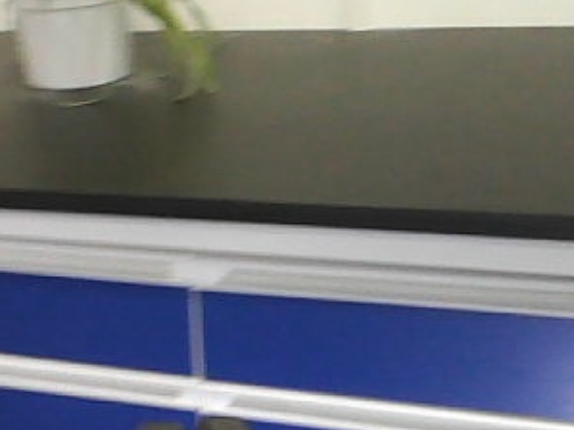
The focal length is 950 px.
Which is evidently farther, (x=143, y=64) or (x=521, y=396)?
(x=143, y=64)

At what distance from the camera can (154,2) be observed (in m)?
1.27

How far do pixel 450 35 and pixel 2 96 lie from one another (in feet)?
2.01

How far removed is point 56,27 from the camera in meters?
1.24

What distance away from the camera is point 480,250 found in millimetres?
780

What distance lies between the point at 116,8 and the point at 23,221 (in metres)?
0.39

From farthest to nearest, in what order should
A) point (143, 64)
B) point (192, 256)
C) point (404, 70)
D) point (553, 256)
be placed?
point (143, 64)
point (404, 70)
point (192, 256)
point (553, 256)

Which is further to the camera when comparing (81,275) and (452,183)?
(81,275)

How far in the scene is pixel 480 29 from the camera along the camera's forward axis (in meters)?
1.33

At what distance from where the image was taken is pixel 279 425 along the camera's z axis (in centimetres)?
99.5

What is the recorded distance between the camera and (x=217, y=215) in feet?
2.64

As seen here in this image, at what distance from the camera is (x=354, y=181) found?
2.720 ft

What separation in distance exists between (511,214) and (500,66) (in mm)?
425

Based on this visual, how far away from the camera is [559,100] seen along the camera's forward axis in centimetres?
101.1

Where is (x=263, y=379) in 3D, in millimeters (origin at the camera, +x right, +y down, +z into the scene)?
(-24, 172, 983)

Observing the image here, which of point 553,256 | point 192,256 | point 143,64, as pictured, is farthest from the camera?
point 143,64

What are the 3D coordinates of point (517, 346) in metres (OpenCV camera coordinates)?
(0.193, 0.112, 0.823)

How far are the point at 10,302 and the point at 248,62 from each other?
1.477 ft

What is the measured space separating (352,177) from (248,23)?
0.68m

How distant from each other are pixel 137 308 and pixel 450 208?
376mm

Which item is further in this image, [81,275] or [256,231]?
[81,275]

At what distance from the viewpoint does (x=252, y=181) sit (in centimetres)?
83.4

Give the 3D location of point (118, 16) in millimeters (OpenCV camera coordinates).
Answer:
(-224, -264, 1249)
